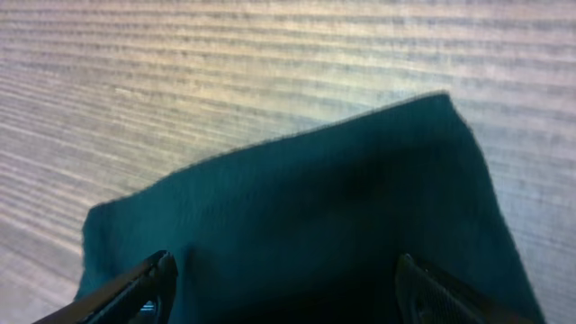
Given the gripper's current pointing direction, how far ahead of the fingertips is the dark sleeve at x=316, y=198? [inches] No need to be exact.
1 inch
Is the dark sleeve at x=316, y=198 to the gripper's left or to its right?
right
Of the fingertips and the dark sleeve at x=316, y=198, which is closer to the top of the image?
the dark sleeve at x=316, y=198
